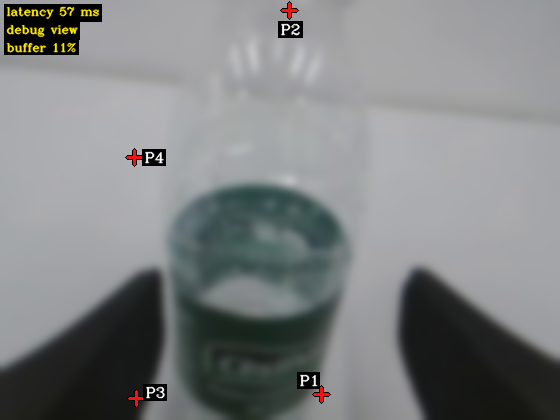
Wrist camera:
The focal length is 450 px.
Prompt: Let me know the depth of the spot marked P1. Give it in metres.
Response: 0.192

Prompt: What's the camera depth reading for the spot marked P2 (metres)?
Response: 0.379

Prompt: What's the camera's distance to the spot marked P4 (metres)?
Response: 0.314

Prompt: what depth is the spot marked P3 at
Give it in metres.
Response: 0.102

